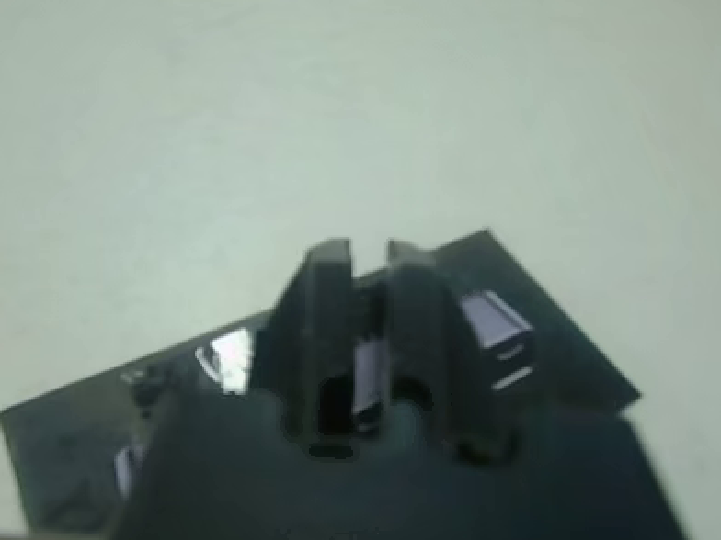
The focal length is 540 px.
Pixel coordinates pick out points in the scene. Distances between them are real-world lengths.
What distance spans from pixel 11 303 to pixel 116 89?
8.0cm

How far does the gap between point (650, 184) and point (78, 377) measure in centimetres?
17.8

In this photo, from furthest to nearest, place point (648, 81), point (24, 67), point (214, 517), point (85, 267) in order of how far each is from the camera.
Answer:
point (648, 81)
point (24, 67)
point (85, 267)
point (214, 517)

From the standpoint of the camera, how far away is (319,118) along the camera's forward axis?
0.174m

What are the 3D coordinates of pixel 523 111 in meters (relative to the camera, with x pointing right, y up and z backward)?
(0.058, 0.057, -0.198)

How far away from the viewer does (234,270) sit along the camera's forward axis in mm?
131

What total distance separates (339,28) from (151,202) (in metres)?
0.112

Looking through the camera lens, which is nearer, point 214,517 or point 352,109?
point 214,517

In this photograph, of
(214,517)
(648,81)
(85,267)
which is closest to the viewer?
(214,517)

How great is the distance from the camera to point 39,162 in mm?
142

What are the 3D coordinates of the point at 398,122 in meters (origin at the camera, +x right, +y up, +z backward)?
(0.012, 0.048, -0.180)

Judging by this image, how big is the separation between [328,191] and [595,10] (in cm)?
19.3

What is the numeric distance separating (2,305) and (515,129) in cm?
15.9

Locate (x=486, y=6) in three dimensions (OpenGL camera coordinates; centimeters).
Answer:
(5.5, 11.6, -24.6)

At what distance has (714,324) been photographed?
0.482 feet

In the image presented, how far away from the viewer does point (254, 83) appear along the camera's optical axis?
17.9 cm

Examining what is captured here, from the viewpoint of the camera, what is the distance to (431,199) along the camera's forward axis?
159mm

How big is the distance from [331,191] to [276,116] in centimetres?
3.6

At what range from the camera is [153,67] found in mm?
176

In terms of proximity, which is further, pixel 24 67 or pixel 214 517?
pixel 24 67

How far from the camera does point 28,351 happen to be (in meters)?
0.109

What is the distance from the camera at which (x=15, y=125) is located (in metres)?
0.149

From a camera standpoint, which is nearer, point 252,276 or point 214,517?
point 214,517
